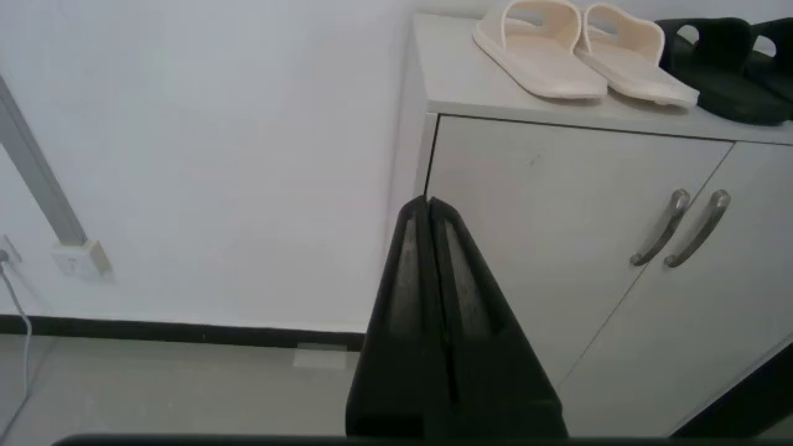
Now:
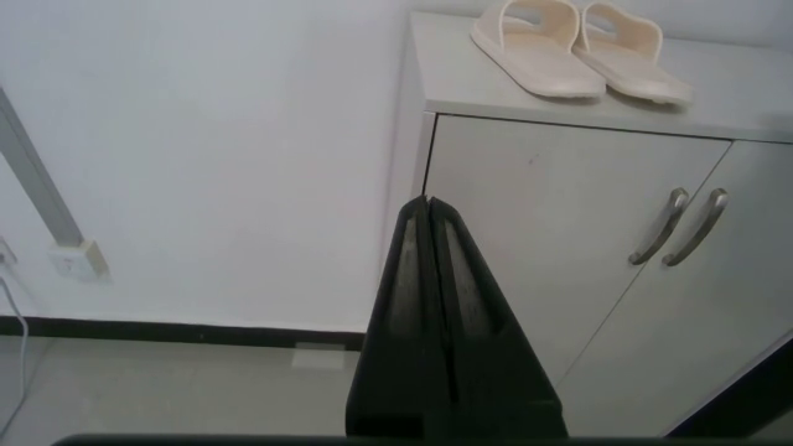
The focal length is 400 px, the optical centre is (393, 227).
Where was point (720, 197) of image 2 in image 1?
[721, 199]
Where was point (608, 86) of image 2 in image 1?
[610, 87]
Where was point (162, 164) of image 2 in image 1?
[166, 164]
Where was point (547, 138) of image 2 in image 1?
[548, 139]
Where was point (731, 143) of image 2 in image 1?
[733, 144]
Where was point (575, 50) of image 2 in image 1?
[577, 51]
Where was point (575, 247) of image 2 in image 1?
[577, 248]
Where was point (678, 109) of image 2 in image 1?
[680, 110]
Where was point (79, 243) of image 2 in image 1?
[83, 242]
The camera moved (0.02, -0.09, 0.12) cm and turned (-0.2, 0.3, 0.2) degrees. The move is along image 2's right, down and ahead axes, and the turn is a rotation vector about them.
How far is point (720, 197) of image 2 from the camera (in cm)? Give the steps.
Same point in image 1: (721, 199)
Lens distortion: too large to triangulate
Depth ≈ 25.1 cm
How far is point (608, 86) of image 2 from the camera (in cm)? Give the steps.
Same point in image 1: (610, 87)
Lens distortion: small
Corrected for the turn = (610, 87) rotated by (0.2, -0.3, -0.2) degrees = (607, 85)
Parallax in x = 607 - 608 = -1 px, too small to triangulate
Depth ≈ 24.2 cm
